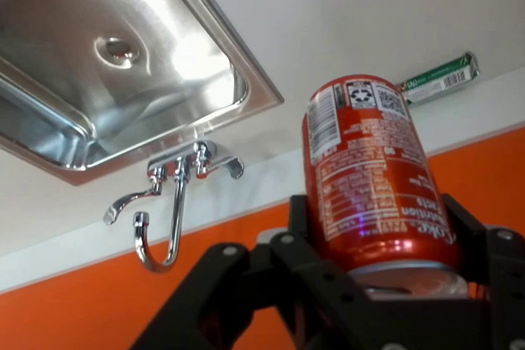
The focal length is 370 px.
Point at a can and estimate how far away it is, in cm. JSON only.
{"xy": [377, 217], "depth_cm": 12.1}
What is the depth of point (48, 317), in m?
0.807
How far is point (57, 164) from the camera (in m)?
0.704
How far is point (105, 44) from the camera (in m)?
0.621
